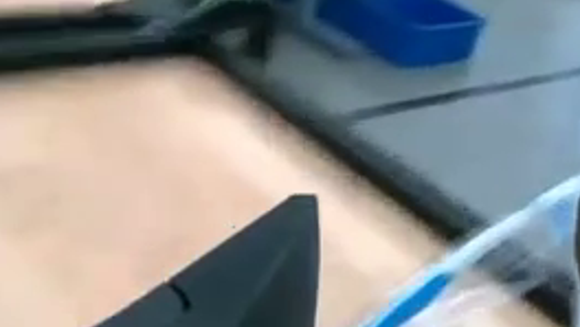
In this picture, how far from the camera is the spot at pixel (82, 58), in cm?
Approximately 54.7 cm.
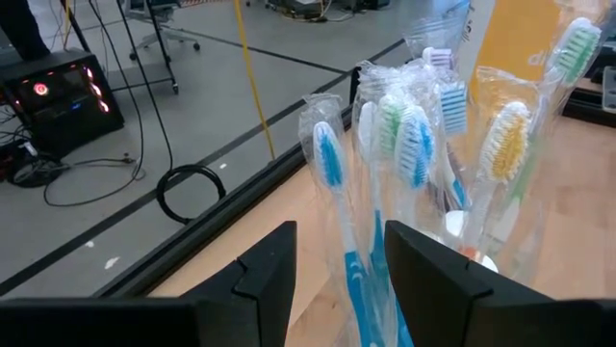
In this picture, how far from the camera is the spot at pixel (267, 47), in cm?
Approximately 325.0 cm.
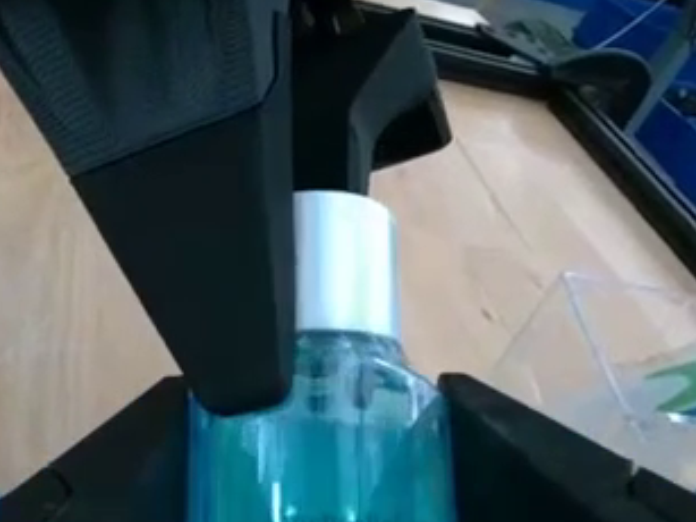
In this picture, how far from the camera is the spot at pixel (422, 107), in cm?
Approximately 17.4 cm.
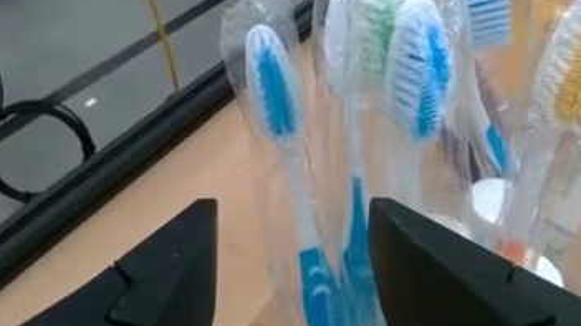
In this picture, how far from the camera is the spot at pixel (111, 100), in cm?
Approximately 169.5 cm.
